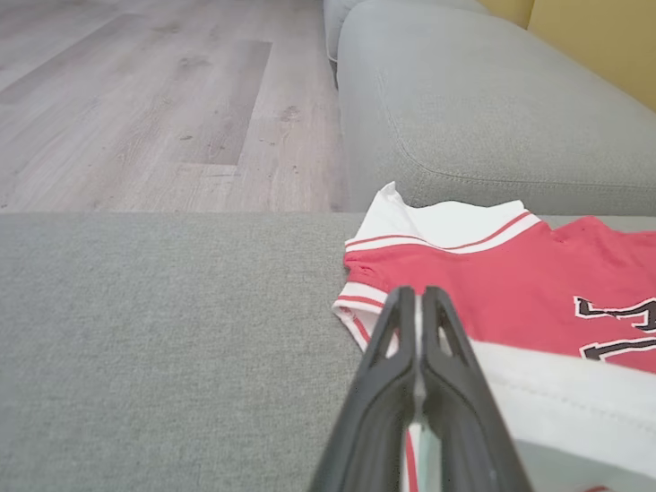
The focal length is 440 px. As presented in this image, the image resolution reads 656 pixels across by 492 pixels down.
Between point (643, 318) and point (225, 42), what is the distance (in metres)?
2.141

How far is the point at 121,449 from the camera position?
19.5 cm

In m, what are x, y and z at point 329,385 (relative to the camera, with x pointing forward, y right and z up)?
(0.216, 0.001, -0.068)

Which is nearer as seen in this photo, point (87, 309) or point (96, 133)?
point (87, 309)

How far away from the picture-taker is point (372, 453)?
63mm

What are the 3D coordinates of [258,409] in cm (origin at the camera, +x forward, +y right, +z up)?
(20.7, -3.1, -7.5)

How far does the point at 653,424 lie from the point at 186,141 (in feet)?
4.279

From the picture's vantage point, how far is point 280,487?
177 millimetres

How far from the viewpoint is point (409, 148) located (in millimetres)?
561

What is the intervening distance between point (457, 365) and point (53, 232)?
0.339 meters

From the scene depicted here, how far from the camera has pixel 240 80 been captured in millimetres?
1684

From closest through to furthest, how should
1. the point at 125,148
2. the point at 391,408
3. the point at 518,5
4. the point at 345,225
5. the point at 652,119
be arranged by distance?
the point at 391,408
the point at 345,225
the point at 652,119
the point at 125,148
the point at 518,5

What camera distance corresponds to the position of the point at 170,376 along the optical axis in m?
0.224

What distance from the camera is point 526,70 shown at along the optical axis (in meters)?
0.777

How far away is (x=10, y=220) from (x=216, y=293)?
0.192m

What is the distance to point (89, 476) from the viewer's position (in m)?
0.186

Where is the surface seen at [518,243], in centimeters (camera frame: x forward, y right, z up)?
(30.6, 14.0, 0.3)

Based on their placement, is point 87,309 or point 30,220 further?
point 30,220

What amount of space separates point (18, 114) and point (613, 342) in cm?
155.0

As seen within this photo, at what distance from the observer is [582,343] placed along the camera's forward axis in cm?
22.2

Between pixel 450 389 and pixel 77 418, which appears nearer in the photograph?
pixel 450 389

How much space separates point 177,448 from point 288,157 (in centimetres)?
108.8

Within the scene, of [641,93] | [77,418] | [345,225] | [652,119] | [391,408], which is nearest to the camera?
[391,408]
